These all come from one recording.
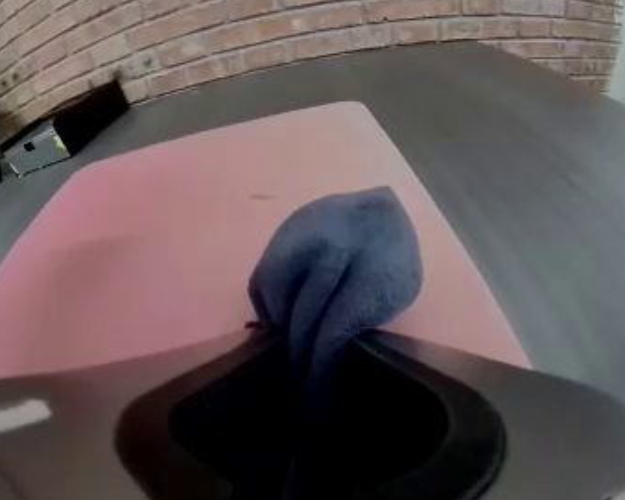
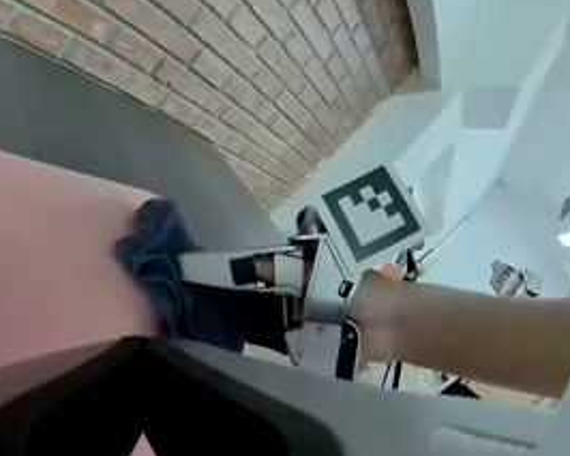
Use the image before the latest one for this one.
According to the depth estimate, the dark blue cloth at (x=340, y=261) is 110 mm from the camera.
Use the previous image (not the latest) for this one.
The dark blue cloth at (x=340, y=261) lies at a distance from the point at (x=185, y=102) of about 559 mm.
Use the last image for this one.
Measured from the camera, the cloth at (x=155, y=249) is 256 mm away.
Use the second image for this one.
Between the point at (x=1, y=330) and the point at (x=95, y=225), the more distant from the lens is the point at (x=95, y=225).
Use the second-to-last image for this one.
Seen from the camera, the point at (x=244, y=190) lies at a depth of 239 mm.
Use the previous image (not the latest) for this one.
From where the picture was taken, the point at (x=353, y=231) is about 114 mm away.
